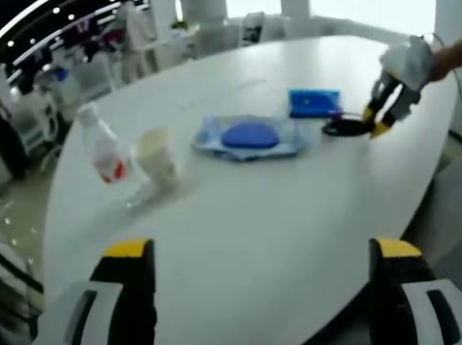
Operator: Would carrying the blue package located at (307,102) to the plastic bottle move it farther from the camera or closer to the camera?
Robot: closer
Operator: Horizontally, relative to the blue package, is the plastic bottle left or right in the picture?
Robot: left
Operator: Compared with the plastic bottle, which side is the blue disc on in the image, left or right?
Robot: right
Operator: The plastic bottle stays put; to reach it, must the blue disc move farther from the camera or closer to it?
Robot: closer
